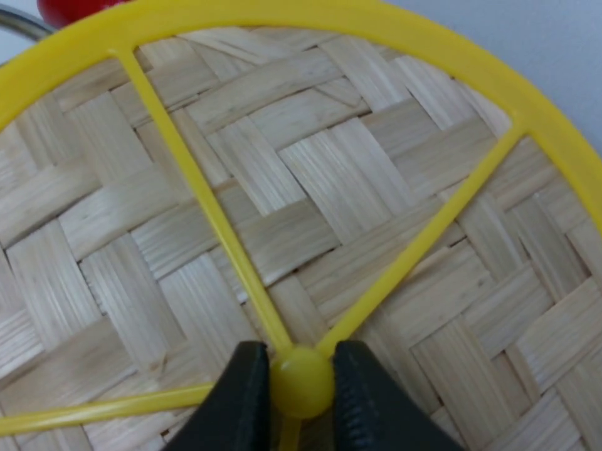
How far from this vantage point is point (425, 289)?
4.25 inches

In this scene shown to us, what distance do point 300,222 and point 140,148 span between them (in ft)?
0.11

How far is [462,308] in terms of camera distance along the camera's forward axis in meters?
0.11

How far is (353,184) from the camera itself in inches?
4.44

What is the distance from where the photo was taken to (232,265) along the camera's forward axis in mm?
103

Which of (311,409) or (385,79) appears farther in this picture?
(385,79)

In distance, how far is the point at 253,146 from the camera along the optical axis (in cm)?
11.4

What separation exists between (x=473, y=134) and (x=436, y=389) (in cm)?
5.5

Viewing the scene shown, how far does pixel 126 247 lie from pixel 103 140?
0.02 metres

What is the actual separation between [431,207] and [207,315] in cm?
4.9

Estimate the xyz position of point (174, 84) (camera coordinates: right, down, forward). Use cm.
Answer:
(-2.7, -3.0, 11.8)

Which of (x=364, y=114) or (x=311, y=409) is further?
(x=364, y=114)

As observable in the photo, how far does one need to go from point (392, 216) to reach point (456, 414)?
3.8cm

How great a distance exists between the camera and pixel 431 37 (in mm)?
130

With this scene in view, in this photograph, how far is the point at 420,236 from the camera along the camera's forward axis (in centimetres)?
11.1

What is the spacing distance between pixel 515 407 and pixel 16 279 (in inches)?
3.62

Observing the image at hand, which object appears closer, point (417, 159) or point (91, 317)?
point (91, 317)

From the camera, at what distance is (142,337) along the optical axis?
0.10 m

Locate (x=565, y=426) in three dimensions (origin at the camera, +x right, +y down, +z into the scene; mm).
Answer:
(48, 37, 106)

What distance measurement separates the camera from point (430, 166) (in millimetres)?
119

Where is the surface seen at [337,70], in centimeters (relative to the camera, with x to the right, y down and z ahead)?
(0.8, -3.4, 12.4)
